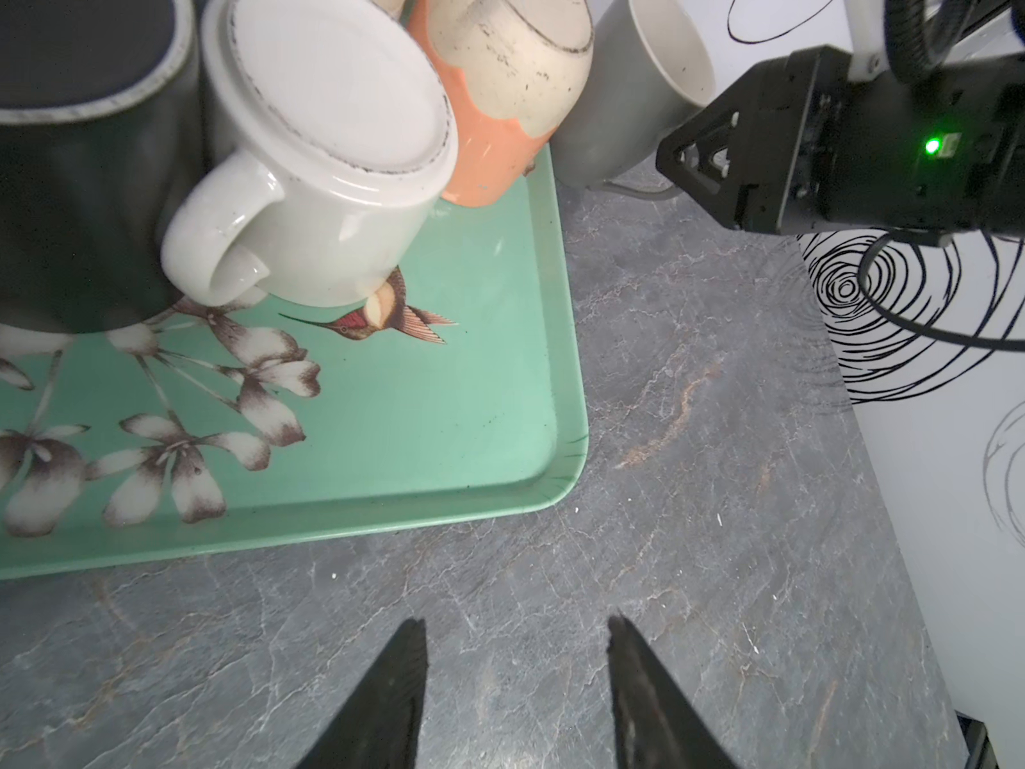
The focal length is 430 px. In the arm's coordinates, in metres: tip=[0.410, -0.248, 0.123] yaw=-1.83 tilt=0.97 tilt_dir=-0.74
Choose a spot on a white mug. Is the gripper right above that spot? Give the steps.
White mug: at (334, 152)
Where the gripper would land: (370, 596)
Offset right in the image ≈ -0.050 m
Offset up in the image ≈ 0.124 m
Image right, in the arm's axes = (cos(yaw), sin(yaw)) = (cos(-1.83), sin(-1.83)) = (-0.256, -0.967)
Image up, in the arm's axes = (-sin(yaw), cos(yaw)) = (0.967, -0.256)
Move = offset right * image right + offset up * image up = -0.050 * (-0.256, -0.967) + 0.124 * (0.967, -0.256) = (0.133, 0.017) m
Target = tip + move = (0.410, -0.248) + (0.133, 0.017) = (0.543, -0.231) m
Distance to move = sqrt(0.133^2 + 0.017^2) = 0.134 m
Lined up (within 0.02 m)? 0.134 >= 0.02, so no
